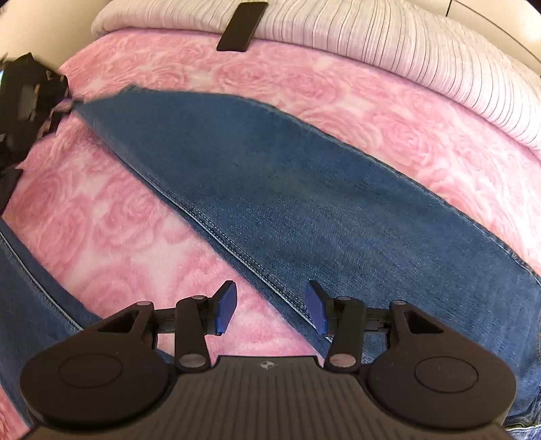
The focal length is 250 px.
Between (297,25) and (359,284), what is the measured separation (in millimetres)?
512

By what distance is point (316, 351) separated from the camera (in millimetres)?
178

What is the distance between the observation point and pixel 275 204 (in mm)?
234

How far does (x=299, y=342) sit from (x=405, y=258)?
12.5cm

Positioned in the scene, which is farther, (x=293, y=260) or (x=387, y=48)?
(x=387, y=48)

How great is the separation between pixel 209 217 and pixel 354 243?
0.436 feet

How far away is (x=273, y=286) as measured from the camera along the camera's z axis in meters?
0.197

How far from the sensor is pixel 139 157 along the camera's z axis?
26.1 cm

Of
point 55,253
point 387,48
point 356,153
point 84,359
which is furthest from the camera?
point 387,48

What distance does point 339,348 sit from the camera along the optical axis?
63 mm

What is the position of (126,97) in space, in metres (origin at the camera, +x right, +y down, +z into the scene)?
(-0.240, -0.223, 0.327)

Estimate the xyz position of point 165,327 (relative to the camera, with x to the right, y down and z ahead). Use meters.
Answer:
(-0.038, 0.034, 0.080)

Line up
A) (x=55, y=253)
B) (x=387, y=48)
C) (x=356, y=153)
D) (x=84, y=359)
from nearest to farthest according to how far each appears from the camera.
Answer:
(x=84, y=359) → (x=55, y=253) → (x=356, y=153) → (x=387, y=48)

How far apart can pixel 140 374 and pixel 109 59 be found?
2.418ft

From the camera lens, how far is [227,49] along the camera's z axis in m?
0.423

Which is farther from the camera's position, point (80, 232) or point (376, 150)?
point (376, 150)

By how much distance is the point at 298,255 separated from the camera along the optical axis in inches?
8.39

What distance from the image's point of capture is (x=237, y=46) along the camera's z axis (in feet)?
1.373

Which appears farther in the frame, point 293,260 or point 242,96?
point 242,96

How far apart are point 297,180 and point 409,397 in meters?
0.226

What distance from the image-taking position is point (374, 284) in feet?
0.665

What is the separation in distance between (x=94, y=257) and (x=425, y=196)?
1.164 ft

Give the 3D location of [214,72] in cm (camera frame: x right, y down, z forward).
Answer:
(-10.1, -28.0, 37.4)
